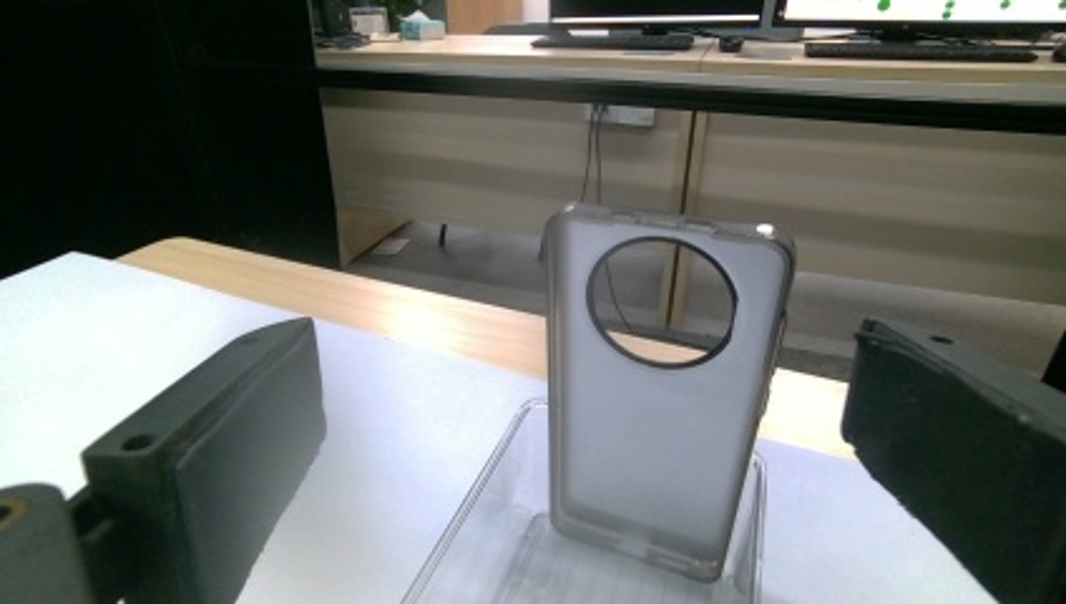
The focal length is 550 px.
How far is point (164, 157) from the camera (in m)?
1.199
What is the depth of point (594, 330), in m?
0.203
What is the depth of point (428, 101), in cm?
151.5
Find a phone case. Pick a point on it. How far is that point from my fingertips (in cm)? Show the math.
Where the fingertips would meet: pixel (575, 332), depth ≈ 11.2 cm
Phone case: pixel (652, 421), depth ≈ 21.4 cm
Ahead = object depth − fingertip depth = 21.4 − 11.2 = 10.2 cm
Right of the fingertips ≈ 3.8 cm
Down from the fingertips ≈ 4.1 cm
Total distance = √(ahead² + right² + down²) = √(10.2² + 3.8² + 4.1²) = 11.6 cm
